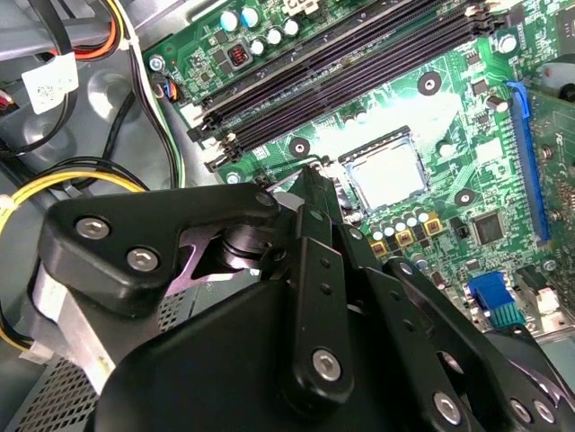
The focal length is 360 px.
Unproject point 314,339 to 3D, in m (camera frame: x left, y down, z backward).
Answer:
(-0.006, 0.024, -0.069)

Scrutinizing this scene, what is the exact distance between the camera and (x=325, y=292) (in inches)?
3.40

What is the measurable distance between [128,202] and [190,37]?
12.1 cm

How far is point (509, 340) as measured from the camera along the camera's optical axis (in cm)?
19.4

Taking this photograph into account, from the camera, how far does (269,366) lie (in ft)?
0.22

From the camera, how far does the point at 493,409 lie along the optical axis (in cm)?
8.2

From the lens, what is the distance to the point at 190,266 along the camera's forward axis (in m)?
0.10

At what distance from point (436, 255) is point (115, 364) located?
0.22 metres

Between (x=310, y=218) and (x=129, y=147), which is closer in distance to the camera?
(x=310, y=218)

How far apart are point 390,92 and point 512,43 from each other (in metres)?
0.06

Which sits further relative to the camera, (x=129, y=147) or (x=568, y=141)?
(x=129, y=147)

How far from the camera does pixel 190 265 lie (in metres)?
0.10

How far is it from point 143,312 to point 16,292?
0.16 metres

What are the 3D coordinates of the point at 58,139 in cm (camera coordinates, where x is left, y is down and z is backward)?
(13.7, -4.4, -21.2)

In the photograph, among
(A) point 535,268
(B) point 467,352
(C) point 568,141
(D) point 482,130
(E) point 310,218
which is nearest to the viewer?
(B) point 467,352

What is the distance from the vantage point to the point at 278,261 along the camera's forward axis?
10.6 centimetres

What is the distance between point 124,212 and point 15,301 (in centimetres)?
15.0

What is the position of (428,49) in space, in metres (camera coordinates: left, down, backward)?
(-0.068, -0.079, -0.170)

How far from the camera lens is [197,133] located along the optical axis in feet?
0.58

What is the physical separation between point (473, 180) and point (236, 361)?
7.65 inches

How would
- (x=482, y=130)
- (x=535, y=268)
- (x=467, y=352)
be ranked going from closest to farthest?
(x=467, y=352) → (x=482, y=130) → (x=535, y=268)

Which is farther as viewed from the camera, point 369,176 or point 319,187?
point 369,176

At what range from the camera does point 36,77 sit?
0.11 m
